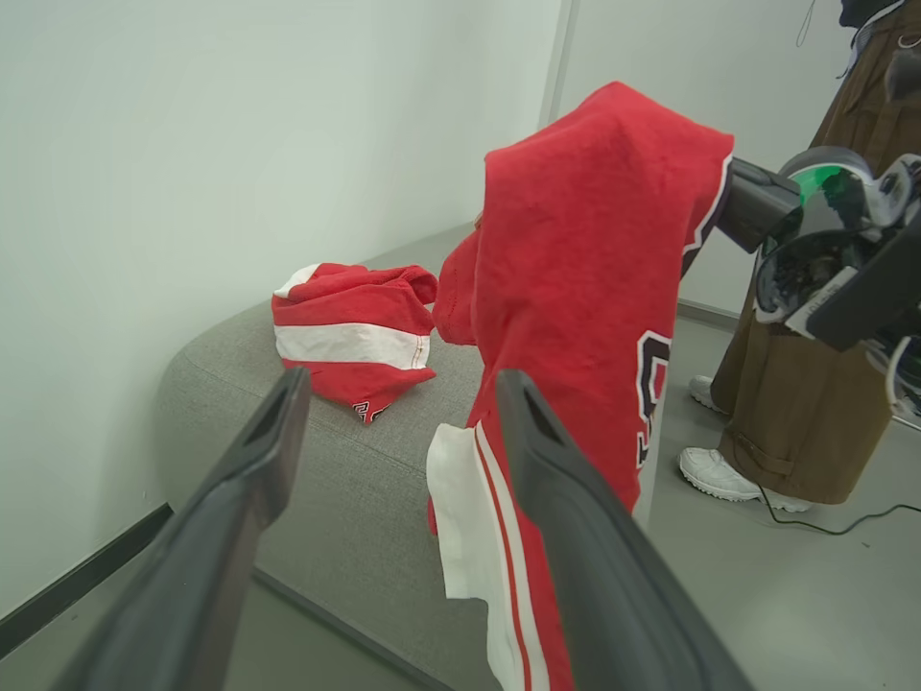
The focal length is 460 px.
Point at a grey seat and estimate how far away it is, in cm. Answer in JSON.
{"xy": [347, 558], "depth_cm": 46.0}
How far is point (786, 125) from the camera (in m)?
1.056
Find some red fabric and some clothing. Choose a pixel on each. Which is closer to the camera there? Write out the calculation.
Red fabric: pixel (560, 274), depth: about 20.3 cm
Clothing: pixel (351, 318), depth: about 44.8 cm
Comparison: 20.3 < 44.8
Closer: red fabric
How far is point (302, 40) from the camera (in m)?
0.604
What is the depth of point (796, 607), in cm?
70.5
